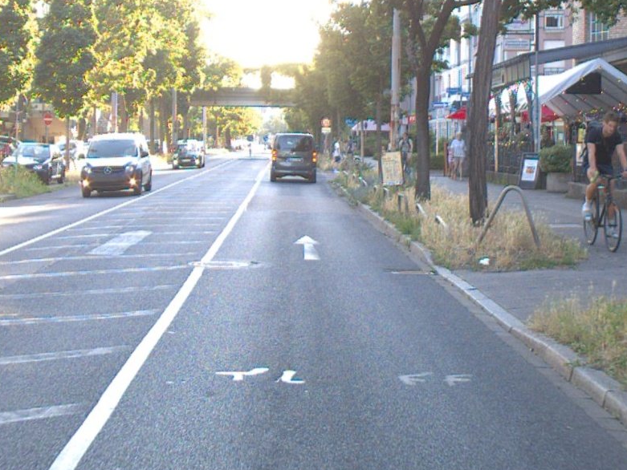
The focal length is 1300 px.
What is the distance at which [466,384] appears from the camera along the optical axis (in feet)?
27.9

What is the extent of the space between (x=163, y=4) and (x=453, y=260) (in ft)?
176

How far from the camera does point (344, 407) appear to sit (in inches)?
302

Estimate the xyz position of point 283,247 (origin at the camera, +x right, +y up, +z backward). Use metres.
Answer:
(-0.46, -0.18, -20.23)

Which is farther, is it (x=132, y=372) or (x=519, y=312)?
(x=519, y=312)

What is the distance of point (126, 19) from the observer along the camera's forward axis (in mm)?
68685

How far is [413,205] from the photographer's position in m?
27.3

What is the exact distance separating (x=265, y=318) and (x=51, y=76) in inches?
1681

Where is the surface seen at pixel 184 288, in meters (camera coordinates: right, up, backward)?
(-1.38, -0.54, -13.88)

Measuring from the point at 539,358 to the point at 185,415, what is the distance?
3388 mm

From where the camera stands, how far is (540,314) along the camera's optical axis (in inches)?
434

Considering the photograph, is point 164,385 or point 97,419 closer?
point 97,419

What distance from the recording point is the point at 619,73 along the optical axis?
4600 cm

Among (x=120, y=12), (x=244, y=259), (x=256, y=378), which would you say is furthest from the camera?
(x=120, y=12)

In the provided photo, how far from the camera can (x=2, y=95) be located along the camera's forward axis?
131ft

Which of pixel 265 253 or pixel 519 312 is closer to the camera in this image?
pixel 519 312

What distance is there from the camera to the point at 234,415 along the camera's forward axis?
24.7 ft

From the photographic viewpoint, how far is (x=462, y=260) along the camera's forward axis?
17450mm

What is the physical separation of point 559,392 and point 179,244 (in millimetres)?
12868

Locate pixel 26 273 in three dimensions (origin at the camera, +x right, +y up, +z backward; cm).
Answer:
(-335, -43, -1517)

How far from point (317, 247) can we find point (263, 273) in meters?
4.67

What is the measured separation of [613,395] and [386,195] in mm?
23446

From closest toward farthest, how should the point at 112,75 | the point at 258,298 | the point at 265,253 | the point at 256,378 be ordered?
the point at 256,378 → the point at 258,298 → the point at 265,253 → the point at 112,75
